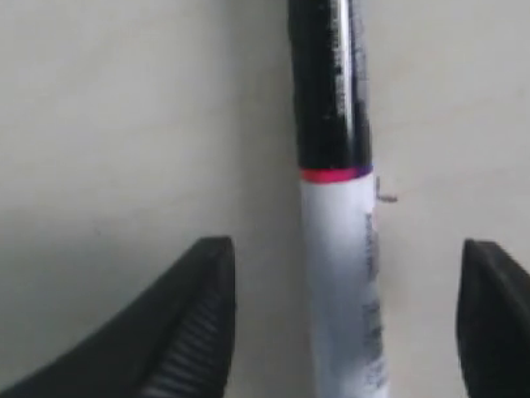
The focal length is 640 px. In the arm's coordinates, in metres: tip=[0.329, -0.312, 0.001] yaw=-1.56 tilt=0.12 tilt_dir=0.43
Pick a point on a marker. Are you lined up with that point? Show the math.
Marker: pixel (336, 223)
Where the gripper would land: (355, 287)
Gap right in the picture ≈ -0.004 m
Gap up in the picture ≈ 0.013 m
Picture right, in the arm's axes = (cos(yaw), sin(yaw)) = (cos(-1.56), sin(-1.56)) = (0.011, -1.000)
Picture up, in the arm's axes = (-sin(yaw), cos(yaw)) = (1.000, 0.011)
Move = gap right × picture right + gap up × picture up = -0.004 × (0.011, -1.000) + 0.013 × (1.000, 0.011) = (0.013, 0.004) m
Target = tip + move = (0.329, -0.312) + (0.013, 0.004) = (0.342, -0.308) m
Distance to move = √(0.013² + 0.004²) = 0.014 m
Lined up (within 0.02 m)? 0.014 < 0.02, so yes
